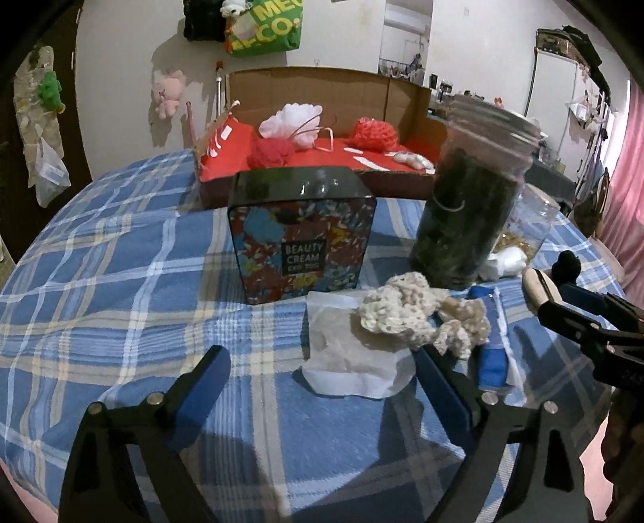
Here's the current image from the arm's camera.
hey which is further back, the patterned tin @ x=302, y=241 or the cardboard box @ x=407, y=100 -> cardboard box
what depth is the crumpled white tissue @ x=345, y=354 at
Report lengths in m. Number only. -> 0.109
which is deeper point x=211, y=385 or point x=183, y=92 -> point x=183, y=92
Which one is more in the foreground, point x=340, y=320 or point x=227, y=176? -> point x=340, y=320
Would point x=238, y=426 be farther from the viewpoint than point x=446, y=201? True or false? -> False.
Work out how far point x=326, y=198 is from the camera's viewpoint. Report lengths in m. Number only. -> 0.104
